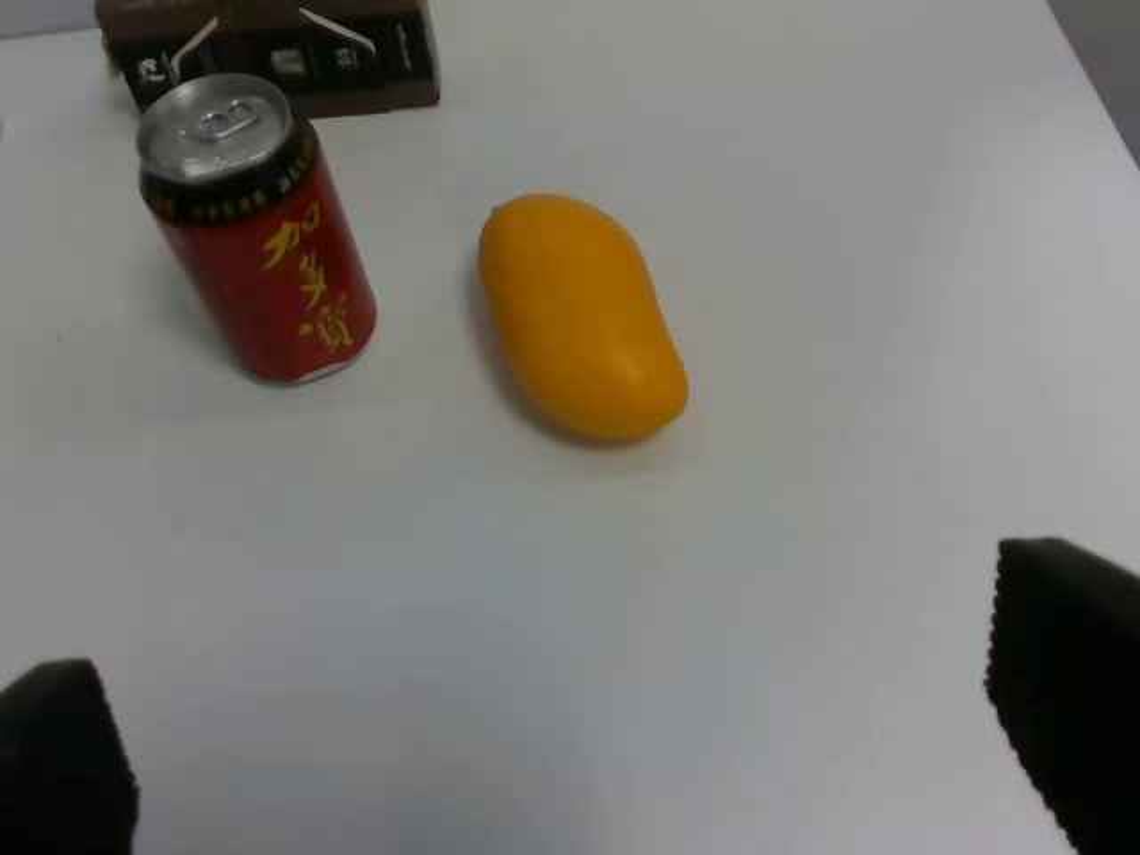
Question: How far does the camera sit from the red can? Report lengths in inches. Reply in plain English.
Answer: Looking through the camera, the red can is about 15.0 inches away.

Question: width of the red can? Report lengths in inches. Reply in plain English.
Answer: The estimated width of the red can is 2.4 inches.

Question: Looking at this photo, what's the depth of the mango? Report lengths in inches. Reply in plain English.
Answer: The mango appears at a camera distance of 15.7 inches.

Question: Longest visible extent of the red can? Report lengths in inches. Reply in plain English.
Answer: Based on the photo, the length of the red can is estimated at 4.7 inches.

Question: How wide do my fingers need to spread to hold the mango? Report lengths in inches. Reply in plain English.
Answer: The width of the mango is 2.5 inches.

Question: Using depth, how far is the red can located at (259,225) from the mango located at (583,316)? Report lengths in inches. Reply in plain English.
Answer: As the crow flies, the red can to the mango is 4.7 inches.

